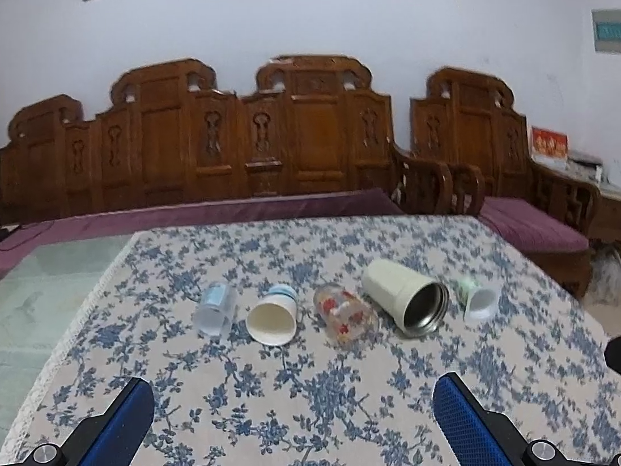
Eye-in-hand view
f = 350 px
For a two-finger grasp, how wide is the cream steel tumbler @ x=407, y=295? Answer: about 0.081 meters
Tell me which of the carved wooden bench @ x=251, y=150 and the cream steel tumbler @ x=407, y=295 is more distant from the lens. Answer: the carved wooden bench
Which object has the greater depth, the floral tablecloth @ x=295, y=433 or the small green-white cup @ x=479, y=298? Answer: the small green-white cup
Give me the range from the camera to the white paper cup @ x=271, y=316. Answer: about 0.481 meters
